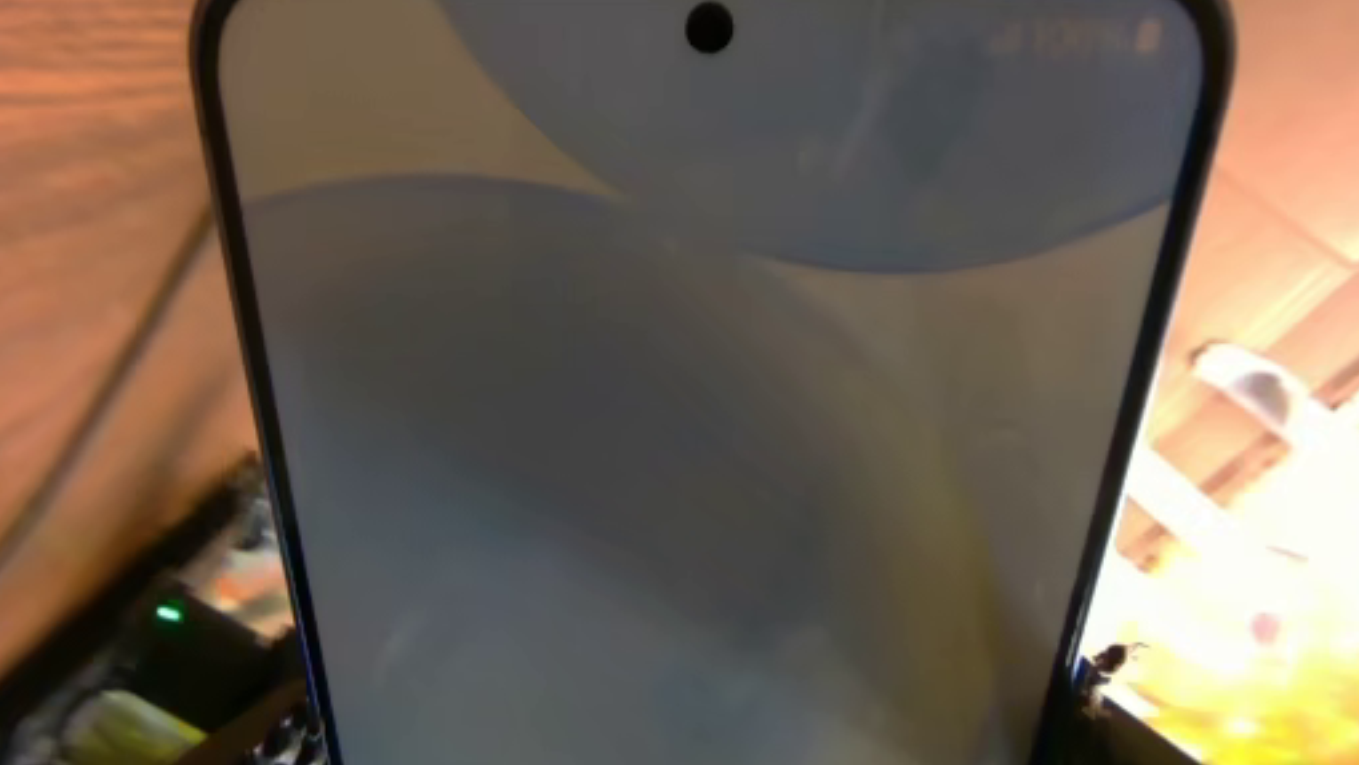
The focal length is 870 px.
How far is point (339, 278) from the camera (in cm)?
7.1
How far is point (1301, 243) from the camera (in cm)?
83.5
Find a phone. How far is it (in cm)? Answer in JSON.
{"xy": [710, 222], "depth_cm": 6.8}
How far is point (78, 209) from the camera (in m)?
0.269
